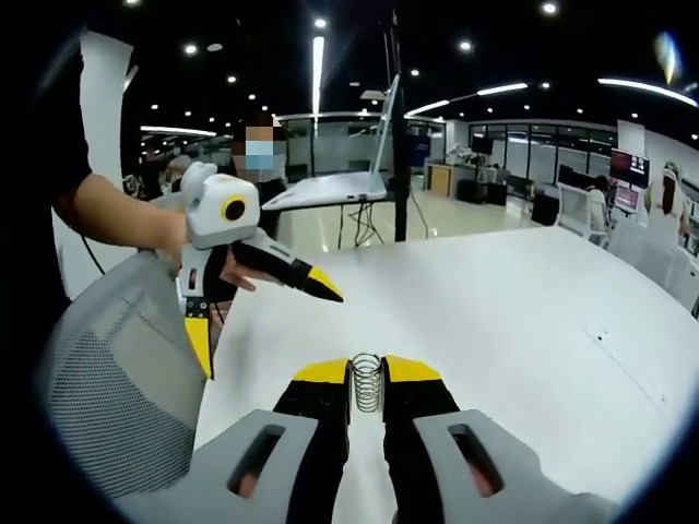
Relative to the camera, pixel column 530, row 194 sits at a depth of 3.86 m.
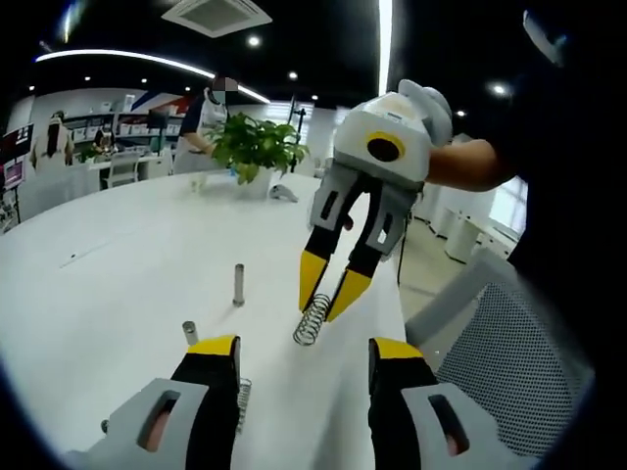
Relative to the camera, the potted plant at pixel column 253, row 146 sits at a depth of 0.67 m.
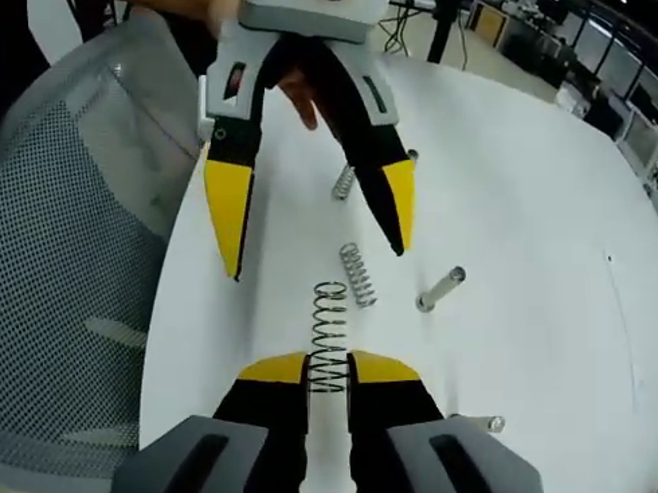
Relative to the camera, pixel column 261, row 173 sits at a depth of 0.27 m.
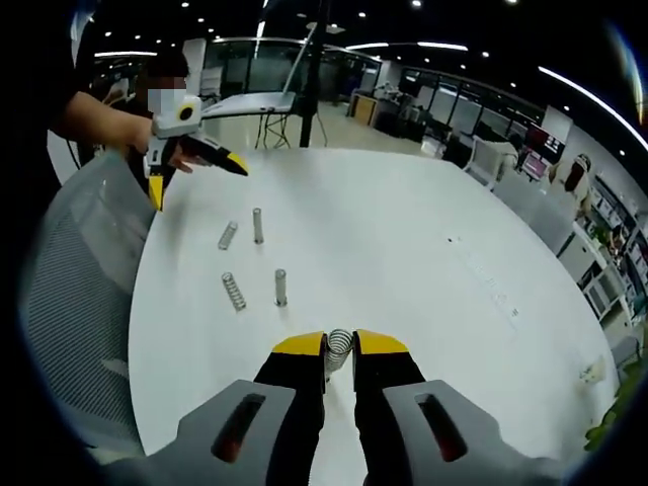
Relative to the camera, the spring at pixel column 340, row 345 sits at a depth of 0.12 m.
